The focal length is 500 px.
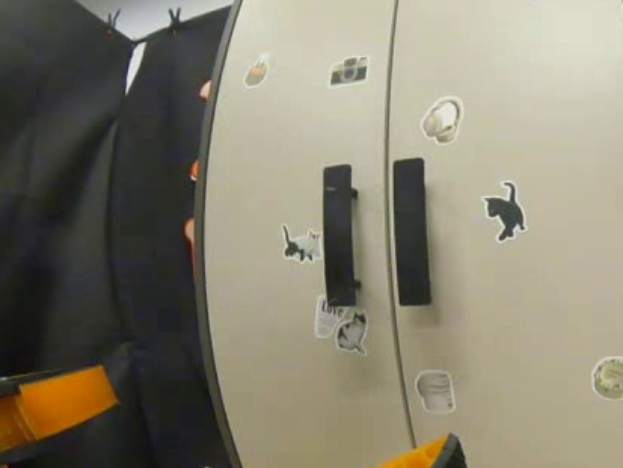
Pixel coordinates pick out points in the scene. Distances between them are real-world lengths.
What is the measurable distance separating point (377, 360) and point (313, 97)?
328 mm

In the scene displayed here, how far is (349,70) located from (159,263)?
0.704 meters

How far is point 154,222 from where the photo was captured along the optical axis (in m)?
1.064

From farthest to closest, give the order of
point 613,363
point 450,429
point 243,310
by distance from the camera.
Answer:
1. point 243,310
2. point 450,429
3. point 613,363

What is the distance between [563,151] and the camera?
0.382 meters

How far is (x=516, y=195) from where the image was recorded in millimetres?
402

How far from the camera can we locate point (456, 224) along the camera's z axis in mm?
429

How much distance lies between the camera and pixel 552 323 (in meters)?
0.378

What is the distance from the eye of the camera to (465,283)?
42.1 centimetres

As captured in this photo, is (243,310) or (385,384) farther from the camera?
(243,310)

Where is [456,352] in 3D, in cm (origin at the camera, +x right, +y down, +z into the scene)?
(12.7, 12.6, 42.4)

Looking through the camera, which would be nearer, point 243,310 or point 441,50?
point 441,50

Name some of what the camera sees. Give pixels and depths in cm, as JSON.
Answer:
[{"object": "closed cabinet", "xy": [539, 443], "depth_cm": 38.0}]

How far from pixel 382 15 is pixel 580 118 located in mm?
273

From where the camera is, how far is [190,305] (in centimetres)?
103.7

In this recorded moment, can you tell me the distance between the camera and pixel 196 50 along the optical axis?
124.7cm

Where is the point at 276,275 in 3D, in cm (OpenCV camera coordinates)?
(-4.2, 5.1, 55.2)

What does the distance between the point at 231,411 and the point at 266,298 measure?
6.92 inches
